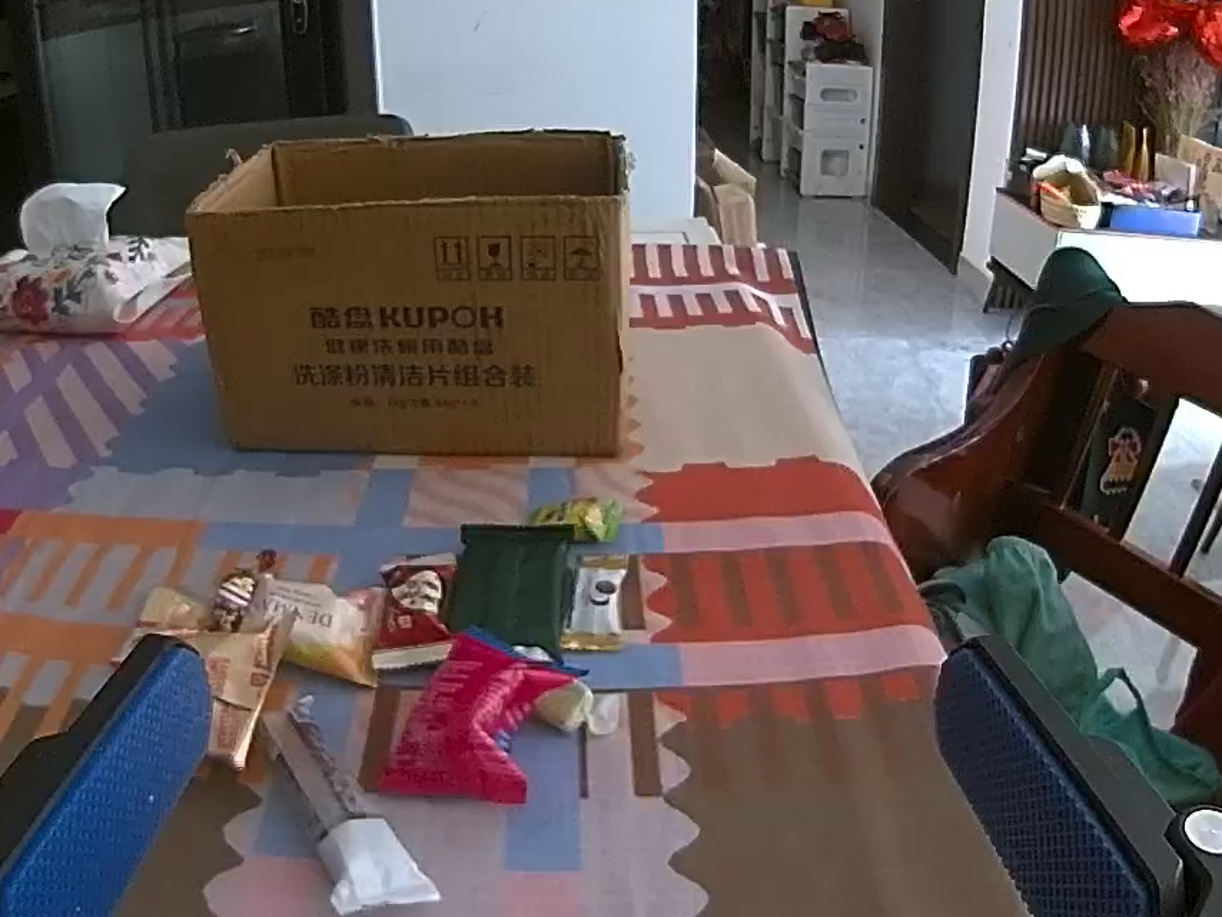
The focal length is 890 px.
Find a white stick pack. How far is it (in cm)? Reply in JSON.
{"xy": [348, 810], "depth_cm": 25.8}
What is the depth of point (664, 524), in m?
0.427
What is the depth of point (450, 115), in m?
1.577
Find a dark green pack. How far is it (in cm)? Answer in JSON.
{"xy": [512, 581], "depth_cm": 37.3}
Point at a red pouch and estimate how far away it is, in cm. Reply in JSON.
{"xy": [470, 717], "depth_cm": 27.8}
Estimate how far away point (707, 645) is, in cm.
35.0
